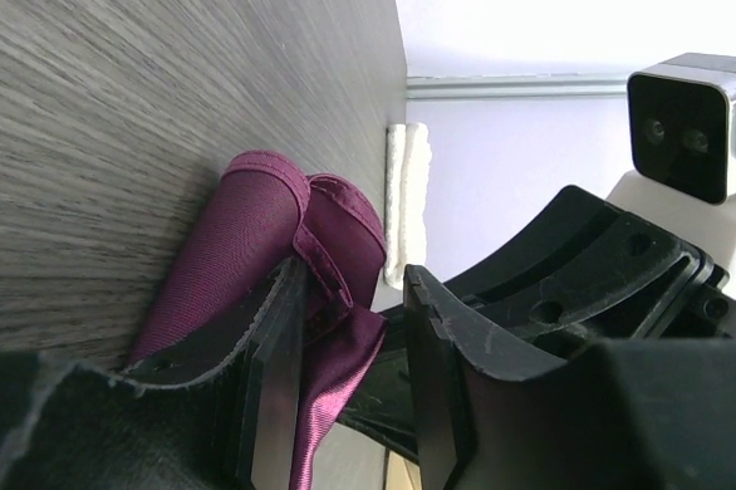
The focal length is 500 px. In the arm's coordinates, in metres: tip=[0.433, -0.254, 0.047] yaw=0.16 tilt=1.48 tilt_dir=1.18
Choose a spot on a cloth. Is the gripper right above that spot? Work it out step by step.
Cloth: at (269, 211)
Where the gripper would land: (353, 274)
Offset right in the picture ~ -0.030 m
Offset up in the picture ~ 0.015 m
Picture right, in the arm's axes = (cos(yaw), sin(yaw)) = (cos(0.16), sin(0.16)) = (0.987, 0.159)
Picture up, in the arm's axes = (-sin(yaw), cos(yaw)) = (-0.159, 0.987)
Move = offset right * picture right + offset up * picture up = -0.030 * (0.987, 0.159) + 0.015 * (-0.159, 0.987) = (-0.032, 0.010) m
Goal = tip + move = (0.433, -0.254) + (-0.032, 0.010) = (0.401, -0.244) m
Length of the move = sqrt((-0.032)**2 + 0.010**2) = 0.034 m
Lined up (within 0.02 m)? 0.034 >= 0.02, so no
